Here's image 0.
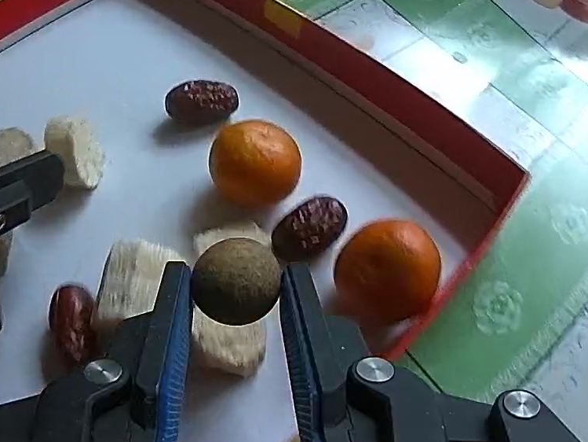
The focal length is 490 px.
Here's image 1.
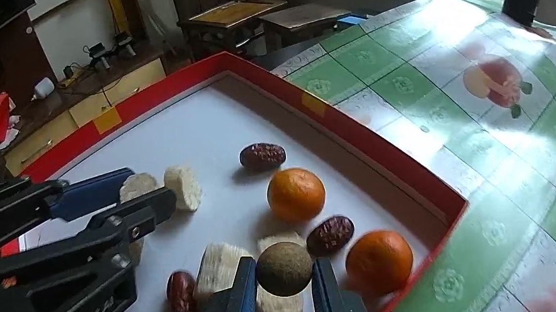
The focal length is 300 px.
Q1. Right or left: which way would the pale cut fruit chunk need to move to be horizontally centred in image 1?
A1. right

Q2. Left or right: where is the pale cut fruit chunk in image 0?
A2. left

